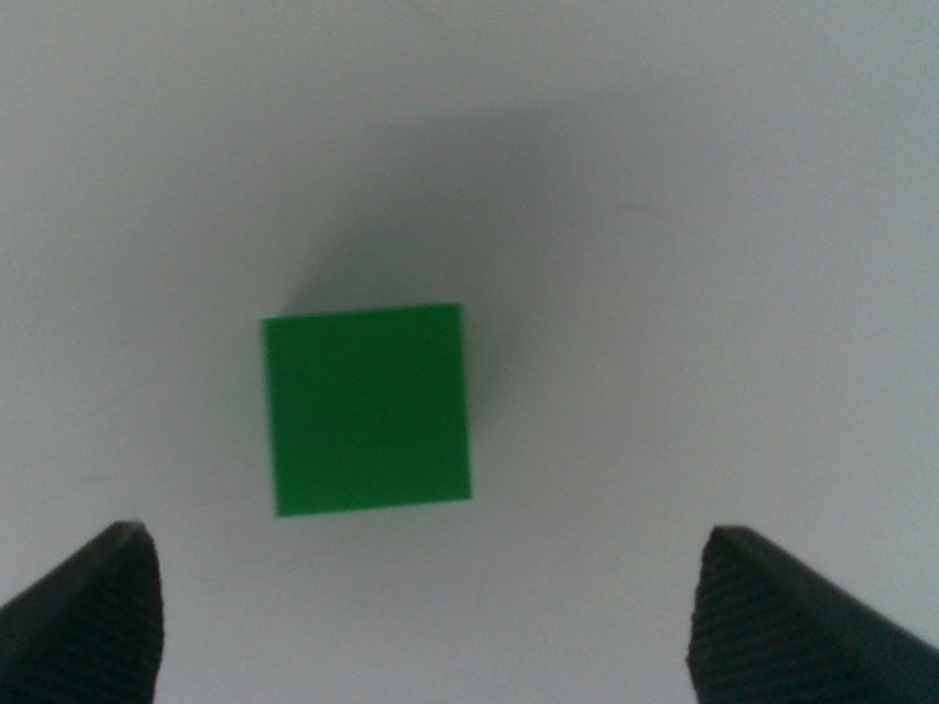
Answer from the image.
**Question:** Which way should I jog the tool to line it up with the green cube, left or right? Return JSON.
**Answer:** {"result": "left"}

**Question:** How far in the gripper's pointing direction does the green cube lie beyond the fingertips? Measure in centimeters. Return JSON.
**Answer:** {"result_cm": 10.2}

